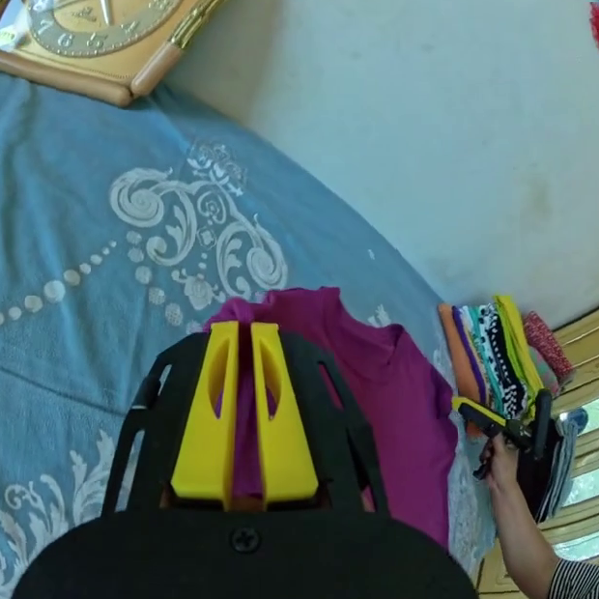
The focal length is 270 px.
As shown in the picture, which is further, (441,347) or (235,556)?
(441,347)

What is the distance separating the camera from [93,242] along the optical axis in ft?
0.806

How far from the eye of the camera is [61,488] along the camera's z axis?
0.415 feet

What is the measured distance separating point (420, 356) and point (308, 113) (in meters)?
0.669

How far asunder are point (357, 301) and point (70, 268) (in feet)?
1.719

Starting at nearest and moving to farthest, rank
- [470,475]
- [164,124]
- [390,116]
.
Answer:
[164,124]
[390,116]
[470,475]

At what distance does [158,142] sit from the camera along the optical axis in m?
0.386

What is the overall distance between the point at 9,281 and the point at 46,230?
0.248 ft

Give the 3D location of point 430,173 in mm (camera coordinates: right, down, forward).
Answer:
(396, -373, 728)

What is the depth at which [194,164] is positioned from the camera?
1.386ft

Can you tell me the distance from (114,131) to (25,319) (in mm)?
345

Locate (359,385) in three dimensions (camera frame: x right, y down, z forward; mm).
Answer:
(112, 151, 470)

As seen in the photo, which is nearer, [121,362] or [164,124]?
[121,362]

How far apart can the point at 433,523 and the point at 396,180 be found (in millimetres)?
913

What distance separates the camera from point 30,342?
0.160 m

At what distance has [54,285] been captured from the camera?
0.644 ft

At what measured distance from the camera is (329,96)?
0.565 meters

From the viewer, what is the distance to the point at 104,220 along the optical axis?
26.6 cm

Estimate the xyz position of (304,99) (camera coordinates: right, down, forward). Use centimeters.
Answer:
(3.5, -48.6, 57.0)

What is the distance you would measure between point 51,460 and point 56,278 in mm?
178

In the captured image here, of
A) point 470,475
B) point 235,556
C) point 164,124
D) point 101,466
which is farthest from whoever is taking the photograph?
point 470,475

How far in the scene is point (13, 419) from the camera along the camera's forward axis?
122 mm

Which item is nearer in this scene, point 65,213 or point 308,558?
point 308,558
